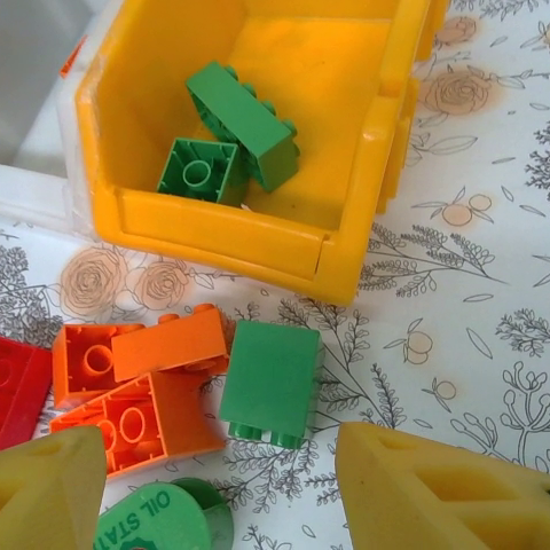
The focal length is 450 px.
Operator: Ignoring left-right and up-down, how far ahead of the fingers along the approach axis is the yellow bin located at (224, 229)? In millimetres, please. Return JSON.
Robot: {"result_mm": 101}
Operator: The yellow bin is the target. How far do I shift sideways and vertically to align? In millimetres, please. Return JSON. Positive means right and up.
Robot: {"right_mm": 3, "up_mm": 12}
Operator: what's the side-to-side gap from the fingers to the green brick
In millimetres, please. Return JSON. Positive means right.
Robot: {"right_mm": 19}
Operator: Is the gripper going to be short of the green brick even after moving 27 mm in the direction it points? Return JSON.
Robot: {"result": true}
